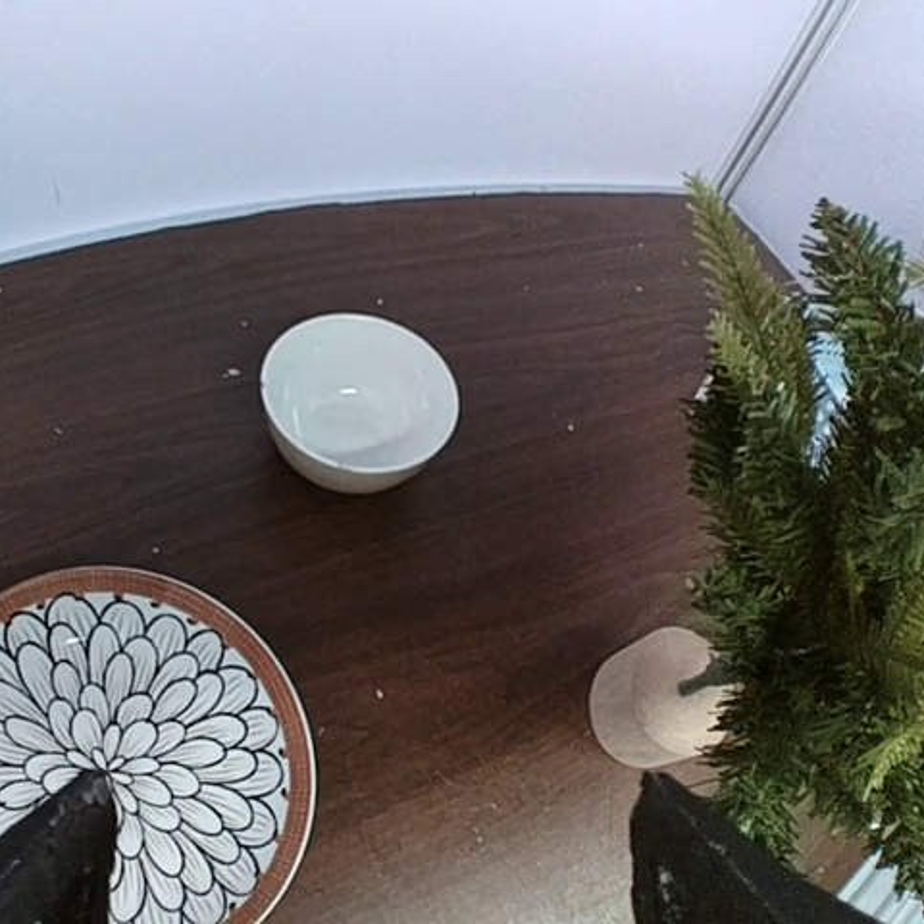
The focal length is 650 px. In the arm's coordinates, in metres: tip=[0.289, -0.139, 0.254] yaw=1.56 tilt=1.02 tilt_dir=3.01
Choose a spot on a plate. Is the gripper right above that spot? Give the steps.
Plate: pixel (118, 672)
Going straight down, the gripper lands at: (287, 842)
Offset right in the image ≈ -0.092 m
Offset up in the image ≈ 0.081 m
Image right, in the arm's axes = (cos(yaw), sin(yaw)) = (cos(1.56), sin(1.56)) = (0.011, 1.000)
Image up, in the arm's axes = (-sin(yaw), cos(yaw)) = (-1.000, 0.011)
Move = offset right · image right + offset up · image up = -0.092 · (0.011, 1.000) + 0.081 · (-1.000, 0.011) = (-0.082, -0.091) m
Goal = tip + move = (0.289, -0.139) + (-0.082, -0.091) = (0.207, -0.230) m
Length of the move = √((-0.082)² + (-0.091)²) = 0.122 m
Lined up (within 0.02 m)? 0.122 ≥ 0.02, so no
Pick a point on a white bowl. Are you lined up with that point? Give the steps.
White bowl: pixel (359, 395)
Going straight down, the gripper lands at: (287, 842)
Offset right in the image ≈ 0.031 m
Offset up in the image ≈ 0.272 m
Image right, in the arm's axes = (cos(yaw), sin(yaw)) = (cos(1.56), sin(1.56)) = (0.011, 1.000)
Image up, in the arm's axes = (-sin(yaw), cos(yaw)) = (-1.000, 0.011)
Move = offset right · image right + offset up · image up = 0.031 · (0.011, 1.000) + 0.272 · (-1.000, 0.011) = (-0.272, 0.034) m
Goal = tip + move = (0.289, -0.139) + (-0.272, 0.034) = (0.017, -0.105) m
Length of the move = √((-0.272)² + 0.034²) = 0.274 m
Lined up (within 0.02 m)? 0.274 ≥ 0.02, so no
